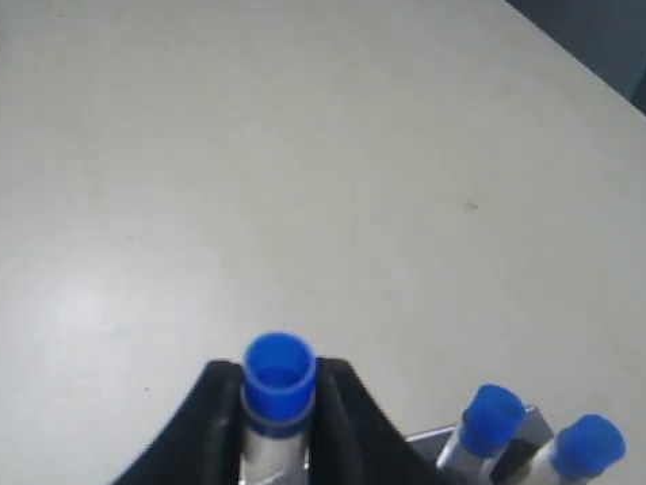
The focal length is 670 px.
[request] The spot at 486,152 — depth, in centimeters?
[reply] 47.3 cm
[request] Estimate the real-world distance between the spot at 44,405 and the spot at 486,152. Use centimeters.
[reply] 33.0 cm
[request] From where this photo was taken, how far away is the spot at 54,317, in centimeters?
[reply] 31.4 cm
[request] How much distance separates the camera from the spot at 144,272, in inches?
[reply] 13.5 in
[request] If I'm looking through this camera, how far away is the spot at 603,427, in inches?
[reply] 6.5 in
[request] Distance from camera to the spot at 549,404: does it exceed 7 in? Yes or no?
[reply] yes
